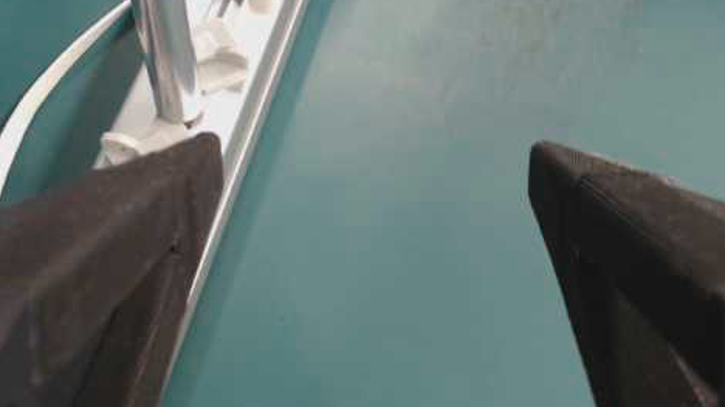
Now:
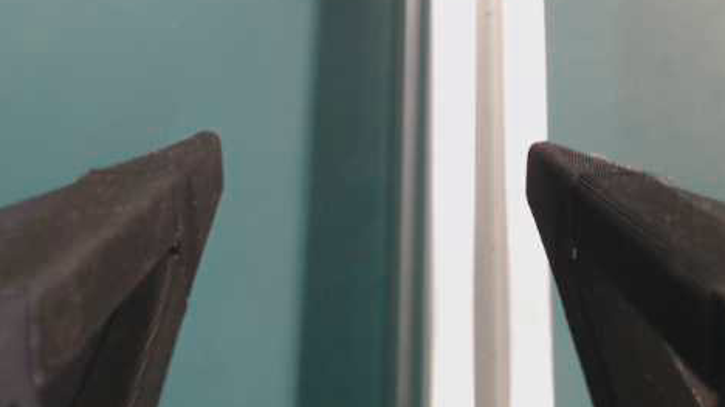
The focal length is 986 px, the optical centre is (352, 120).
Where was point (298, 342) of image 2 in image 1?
out of view
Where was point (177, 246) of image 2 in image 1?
on the gripper
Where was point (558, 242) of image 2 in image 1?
on the gripper
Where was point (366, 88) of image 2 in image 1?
out of view
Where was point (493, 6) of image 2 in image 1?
out of view
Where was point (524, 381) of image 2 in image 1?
out of view
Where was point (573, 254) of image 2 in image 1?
on the gripper
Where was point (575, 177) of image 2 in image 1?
on the gripper
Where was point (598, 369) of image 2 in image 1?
on the gripper
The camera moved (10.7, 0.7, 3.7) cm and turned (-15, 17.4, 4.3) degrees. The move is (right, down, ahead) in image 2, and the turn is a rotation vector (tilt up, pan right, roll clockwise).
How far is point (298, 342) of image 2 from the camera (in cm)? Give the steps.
In image 1: out of view, so can't triangulate
Estimated depth ≈ 23.2 cm
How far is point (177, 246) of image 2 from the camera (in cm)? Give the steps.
In image 1: it moves with the camera, so can't triangulate
Estimated depth ≈ 14.1 cm
